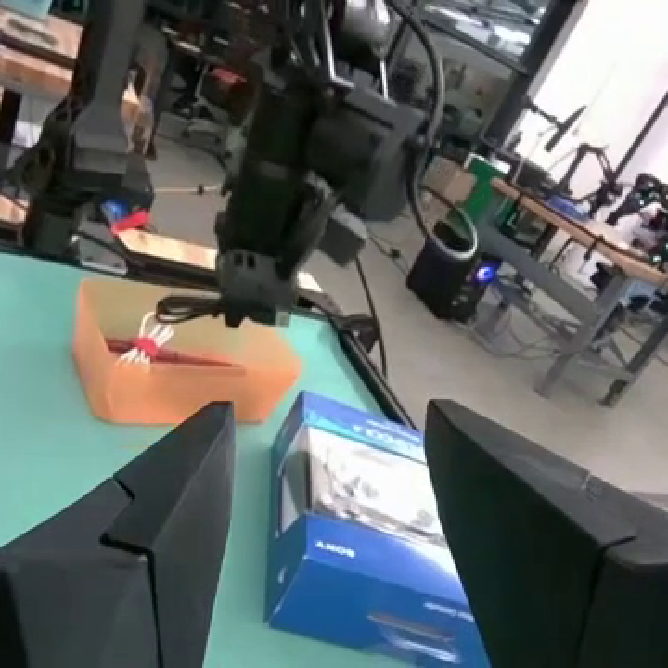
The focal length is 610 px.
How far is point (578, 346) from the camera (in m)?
3.088
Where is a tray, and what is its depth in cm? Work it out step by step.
Pixel: (179, 372)
Edge pixels: (74, 348), (301, 369)
Size in the image = √((301 − 74)² + (369 − 348)²) = 228 px
Actual size ≈ 19.1 cm
Distance from the camera = focal length × actual size / size in the image = 610 × 19.1 / 228 = 51.1 cm
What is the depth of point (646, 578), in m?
0.054
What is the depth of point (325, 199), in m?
0.405
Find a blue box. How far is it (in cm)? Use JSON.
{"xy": [346, 520], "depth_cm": 39.0}
